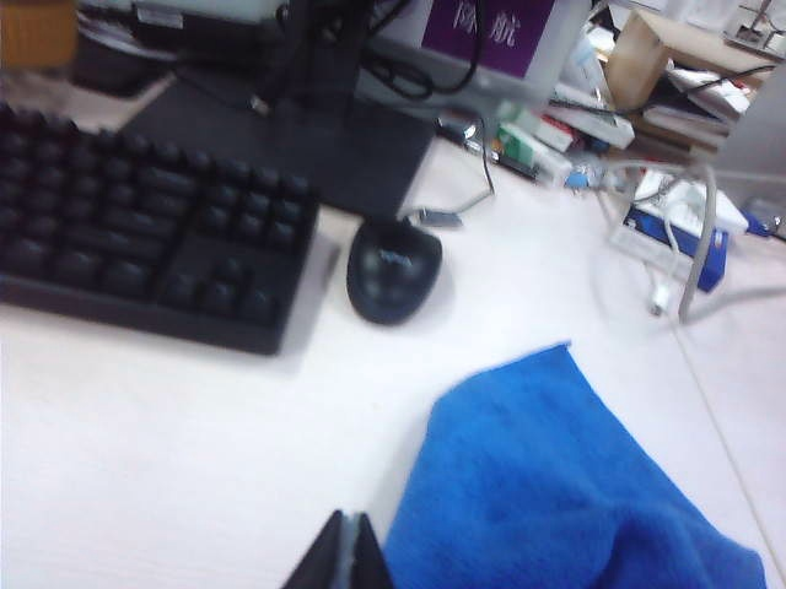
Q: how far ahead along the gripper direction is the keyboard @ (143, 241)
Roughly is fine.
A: Roughly 21 cm.
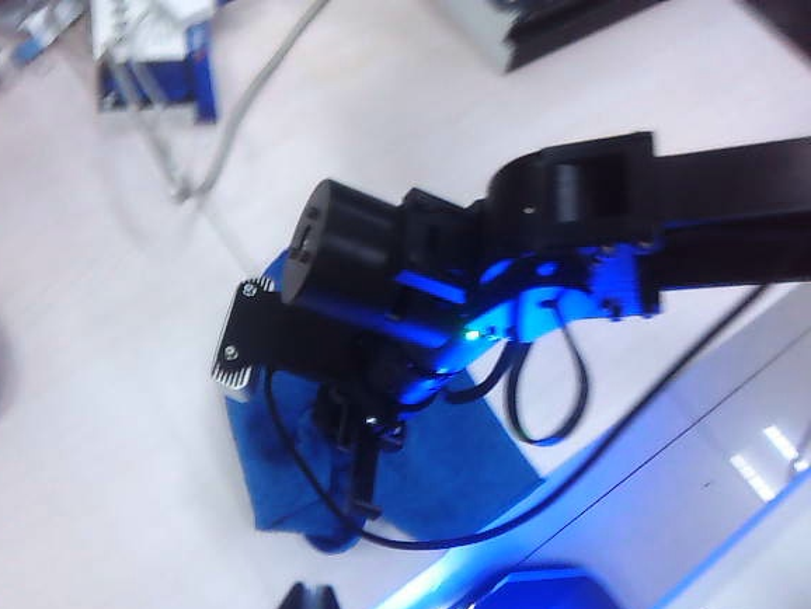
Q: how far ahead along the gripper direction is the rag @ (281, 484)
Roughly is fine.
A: Roughly 25 cm.
